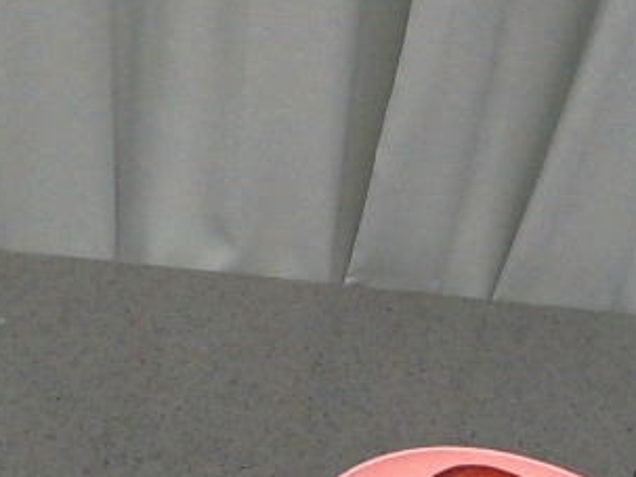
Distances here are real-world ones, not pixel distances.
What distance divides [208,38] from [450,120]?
193 millimetres

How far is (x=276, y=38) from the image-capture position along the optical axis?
2.116ft

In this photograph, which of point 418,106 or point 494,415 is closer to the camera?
point 494,415

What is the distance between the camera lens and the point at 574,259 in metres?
0.73

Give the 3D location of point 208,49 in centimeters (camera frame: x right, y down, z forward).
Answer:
(-8.4, -14.2, 65.1)

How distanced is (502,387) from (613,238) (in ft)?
0.56

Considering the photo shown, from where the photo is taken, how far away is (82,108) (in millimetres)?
661

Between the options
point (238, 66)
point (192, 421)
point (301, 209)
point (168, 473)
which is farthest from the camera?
point (301, 209)

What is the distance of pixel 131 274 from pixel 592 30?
39.4 cm

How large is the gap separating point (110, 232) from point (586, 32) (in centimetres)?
39.8

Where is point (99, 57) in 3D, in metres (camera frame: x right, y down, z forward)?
(-0.168, -0.138, 0.645)

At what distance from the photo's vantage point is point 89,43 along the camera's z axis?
0.64 metres

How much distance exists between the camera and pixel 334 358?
2.072 feet

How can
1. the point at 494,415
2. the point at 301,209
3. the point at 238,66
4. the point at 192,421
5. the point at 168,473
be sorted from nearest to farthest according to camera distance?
the point at 168,473
the point at 192,421
the point at 494,415
the point at 238,66
the point at 301,209

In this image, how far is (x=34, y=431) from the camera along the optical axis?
1.673ft

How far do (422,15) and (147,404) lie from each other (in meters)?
0.34

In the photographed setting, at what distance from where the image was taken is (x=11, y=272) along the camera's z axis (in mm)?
680

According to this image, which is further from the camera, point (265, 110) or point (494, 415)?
point (265, 110)

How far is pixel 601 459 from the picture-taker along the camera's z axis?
57.1 centimetres

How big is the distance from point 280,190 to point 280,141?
4.1 centimetres

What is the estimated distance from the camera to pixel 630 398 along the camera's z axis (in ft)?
2.10

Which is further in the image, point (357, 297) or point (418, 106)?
point (357, 297)

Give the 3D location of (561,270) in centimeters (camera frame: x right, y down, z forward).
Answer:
(19.9, 2.8, 73.2)
